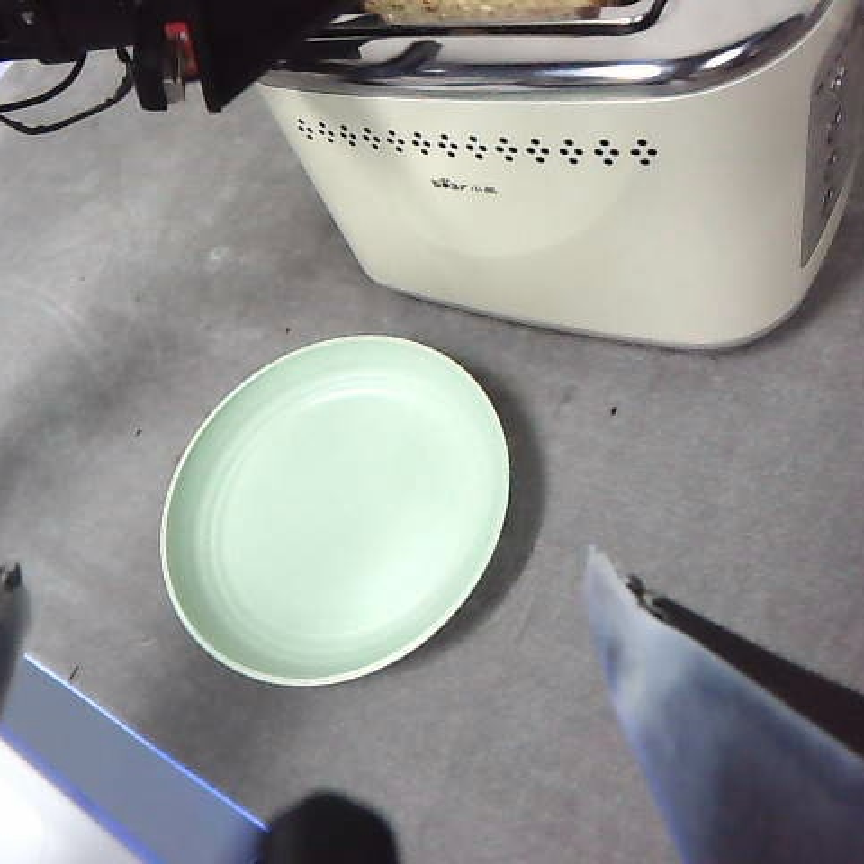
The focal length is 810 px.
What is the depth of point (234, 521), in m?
0.466
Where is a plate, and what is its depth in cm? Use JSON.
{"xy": [337, 506], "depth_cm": 44.1}
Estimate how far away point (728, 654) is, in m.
0.101
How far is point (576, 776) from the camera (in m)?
0.338
